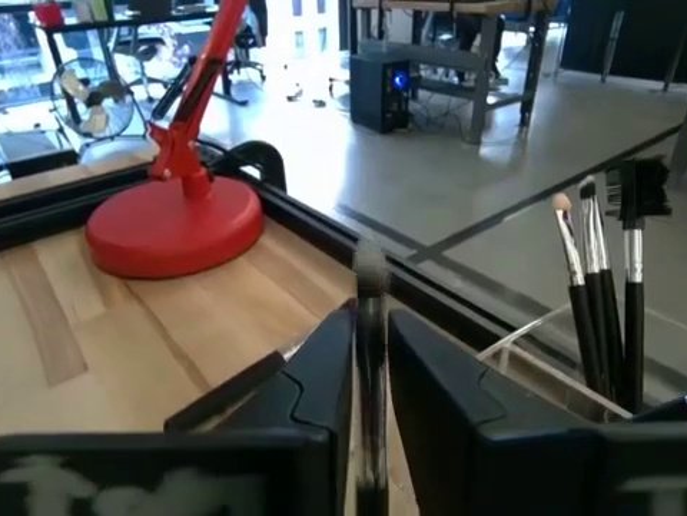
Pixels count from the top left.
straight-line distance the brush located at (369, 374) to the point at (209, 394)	16.6 cm.
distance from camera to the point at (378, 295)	10.4 cm.
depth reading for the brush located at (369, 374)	10.0 cm.
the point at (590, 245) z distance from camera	18.4 cm.
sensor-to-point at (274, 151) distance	50.8 cm.
